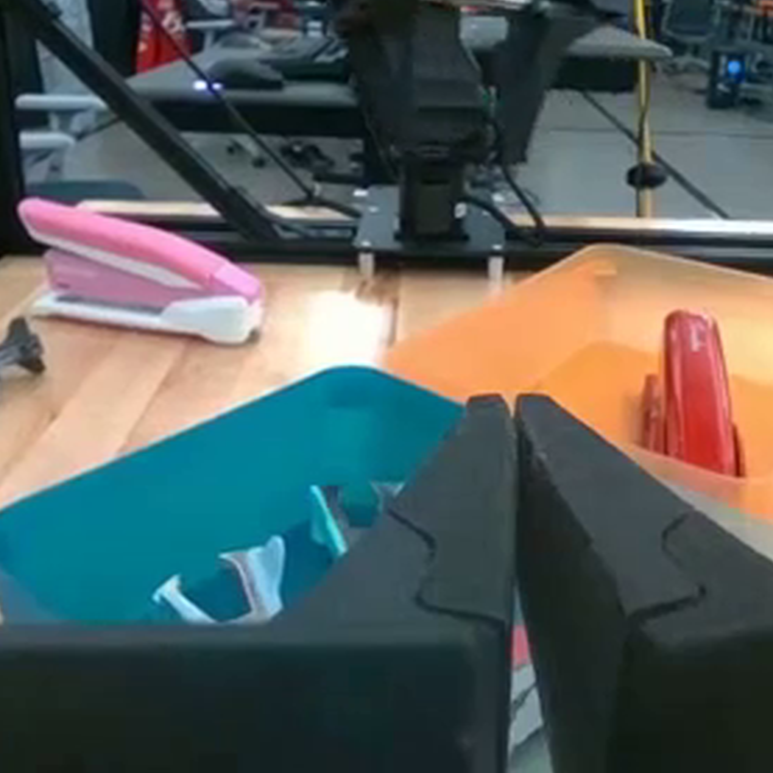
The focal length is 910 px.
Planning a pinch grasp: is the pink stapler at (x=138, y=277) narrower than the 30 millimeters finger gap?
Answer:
no
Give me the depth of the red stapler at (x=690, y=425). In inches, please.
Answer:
16.9 inches
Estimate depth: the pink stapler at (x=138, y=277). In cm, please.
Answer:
60.7 centimeters
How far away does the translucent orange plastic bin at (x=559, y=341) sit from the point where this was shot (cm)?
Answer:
58.8 centimeters
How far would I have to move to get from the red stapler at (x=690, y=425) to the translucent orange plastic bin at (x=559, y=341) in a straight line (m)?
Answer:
0.166 meters
